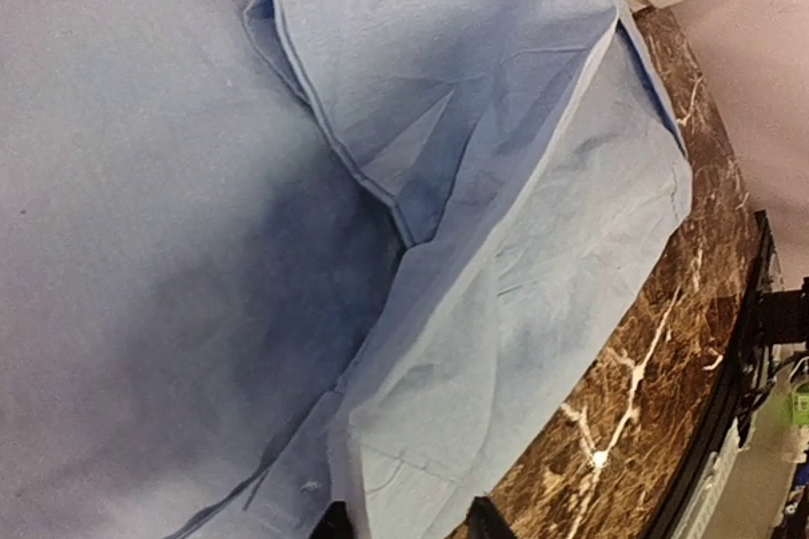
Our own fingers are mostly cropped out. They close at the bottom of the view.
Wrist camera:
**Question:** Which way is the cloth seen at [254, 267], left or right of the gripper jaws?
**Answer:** left

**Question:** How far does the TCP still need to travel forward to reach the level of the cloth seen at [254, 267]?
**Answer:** 2.7 inches

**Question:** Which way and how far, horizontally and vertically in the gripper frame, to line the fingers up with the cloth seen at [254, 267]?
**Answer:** left: 2.0 inches, up: 1.2 inches

